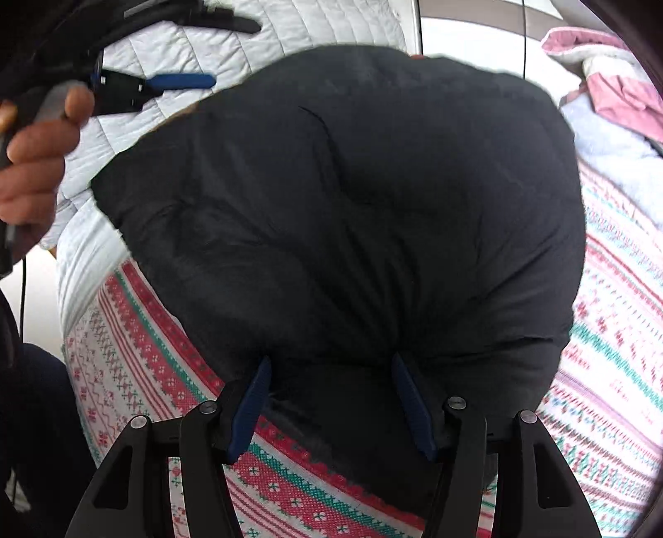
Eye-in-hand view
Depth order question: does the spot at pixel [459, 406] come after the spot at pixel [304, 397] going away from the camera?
no

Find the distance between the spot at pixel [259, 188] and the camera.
around 0.123 meters

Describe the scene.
A puffy black fabric item lies on a bed over a white blanket or cover with red, green and purple patterned bands. Two black grippers with blue pads reach in from the bottom, and a hand holds a similar black device at the upper left. White quilted bedding and some pink and pale blue fabric are visible toward the top.

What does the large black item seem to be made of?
Smooth, padded synthetic fabric

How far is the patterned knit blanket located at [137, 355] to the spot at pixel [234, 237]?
around 0.161 meters

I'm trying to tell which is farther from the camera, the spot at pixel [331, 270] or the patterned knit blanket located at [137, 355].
the patterned knit blanket located at [137, 355]

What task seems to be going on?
Someone appears to be using hand-held grippers to handle or fold a puffy black fabric item on a bed.

